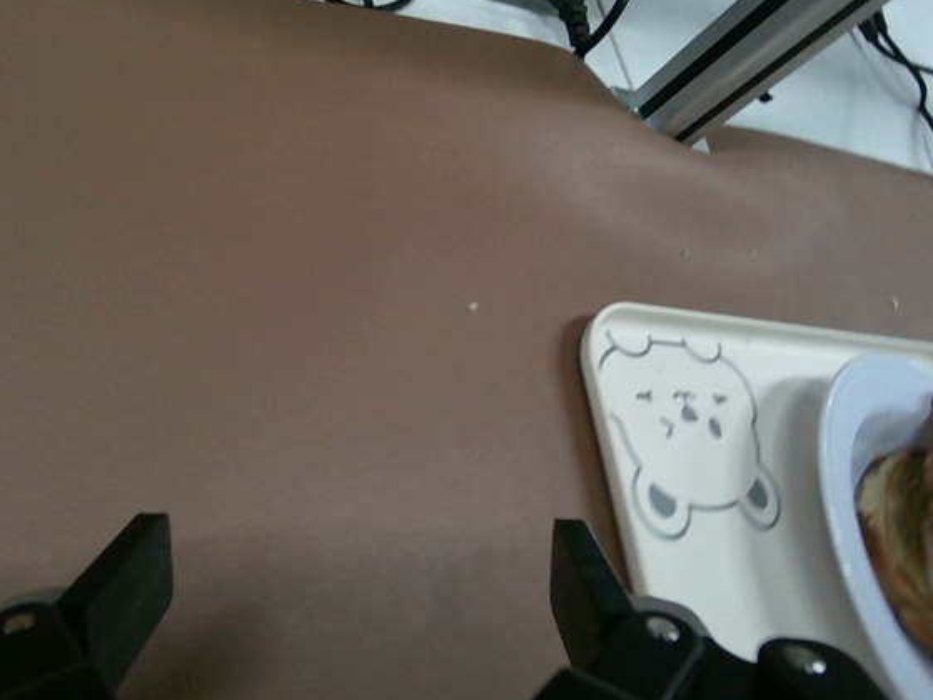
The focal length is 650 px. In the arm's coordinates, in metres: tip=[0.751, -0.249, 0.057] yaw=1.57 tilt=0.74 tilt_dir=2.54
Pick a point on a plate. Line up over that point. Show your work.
Plate: pixel (875, 415)
Where the gripper would land: (291, 579)
Error right in the image ≈ 0.324 m
Error up in the image ≈ 0.092 m
Image right, in the arm's axes = (cos(yaw), sin(yaw)) = (cos(1.57), sin(1.57)) = (0.001, 1.000)
Image up, in the arm's axes = (-sin(yaw), cos(yaw)) = (-1.000, 0.001)
Move = error right · image right + error up · image up = 0.324 · (0.001, 1.000) + 0.092 · (-1.000, 0.001) = (-0.092, 0.324) m
Target = tip + move = (0.751, -0.249) + (-0.092, 0.324) = (0.659, 0.075) m
Distance to move = √((-0.092)² + 0.324²) = 0.337 m
Lined up to begin with (within 0.02 m)? 0.337 ≥ 0.02, so no
